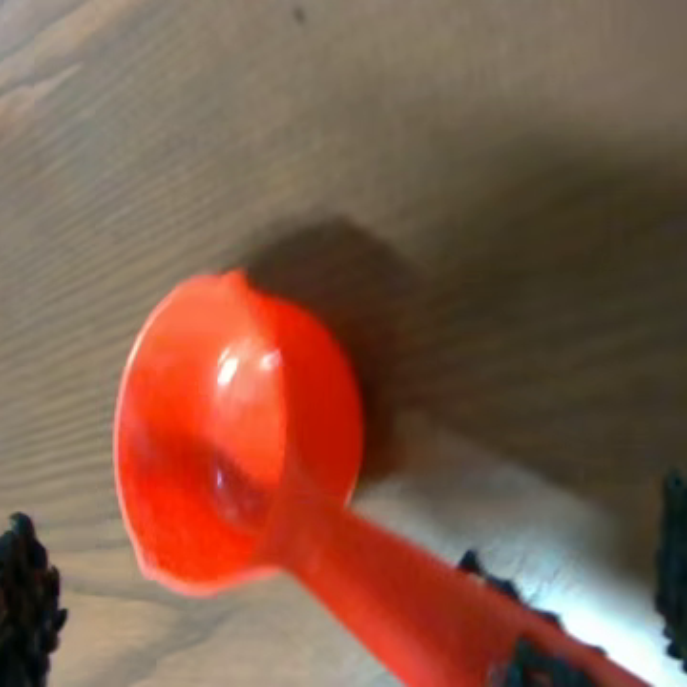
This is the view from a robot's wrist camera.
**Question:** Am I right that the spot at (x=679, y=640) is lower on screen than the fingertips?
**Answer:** Yes.

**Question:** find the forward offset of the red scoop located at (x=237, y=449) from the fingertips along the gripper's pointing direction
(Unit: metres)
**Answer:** 0.058 metres.

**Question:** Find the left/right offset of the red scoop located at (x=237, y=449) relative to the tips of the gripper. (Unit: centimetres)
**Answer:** Left by 2.4 centimetres.

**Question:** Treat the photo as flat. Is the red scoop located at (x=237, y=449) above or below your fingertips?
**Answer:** Above.

